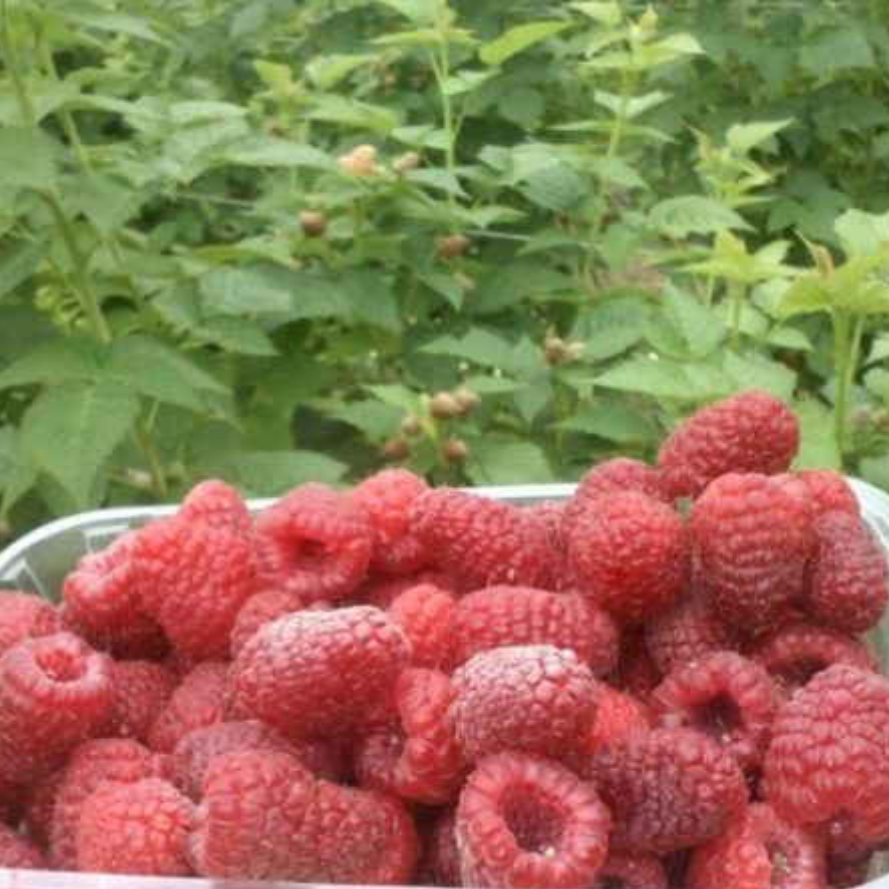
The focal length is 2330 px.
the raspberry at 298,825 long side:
3.1 centimetres
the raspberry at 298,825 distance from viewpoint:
32.7 centimetres
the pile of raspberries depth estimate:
33.7 centimetres
